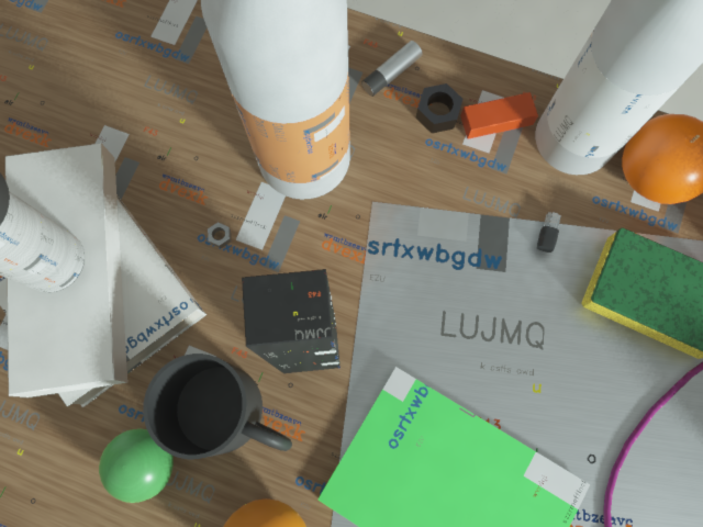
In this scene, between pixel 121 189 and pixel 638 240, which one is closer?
pixel 638 240

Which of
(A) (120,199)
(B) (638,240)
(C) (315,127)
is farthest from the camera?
(A) (120,199)

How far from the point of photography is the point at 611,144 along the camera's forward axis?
0.538 m

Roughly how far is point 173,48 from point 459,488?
495 millimetres

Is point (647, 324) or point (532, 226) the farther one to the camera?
point (532, 226)

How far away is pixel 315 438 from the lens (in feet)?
1.789

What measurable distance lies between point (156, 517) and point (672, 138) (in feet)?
1.757

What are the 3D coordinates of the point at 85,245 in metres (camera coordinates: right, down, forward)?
(-0.219, -0.015, 0.524)

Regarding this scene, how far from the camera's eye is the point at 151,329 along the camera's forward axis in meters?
0.538

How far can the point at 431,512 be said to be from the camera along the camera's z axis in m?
0.520

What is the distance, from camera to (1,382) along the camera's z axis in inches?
21.99

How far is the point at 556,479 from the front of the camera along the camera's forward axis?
1.724ft

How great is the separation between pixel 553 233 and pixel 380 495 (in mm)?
274

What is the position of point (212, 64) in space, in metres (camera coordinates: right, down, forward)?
(-0.138, -0.199, 0.635)

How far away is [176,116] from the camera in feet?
2.036

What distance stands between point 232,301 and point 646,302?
1.181 feet

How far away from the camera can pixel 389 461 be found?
0.530m
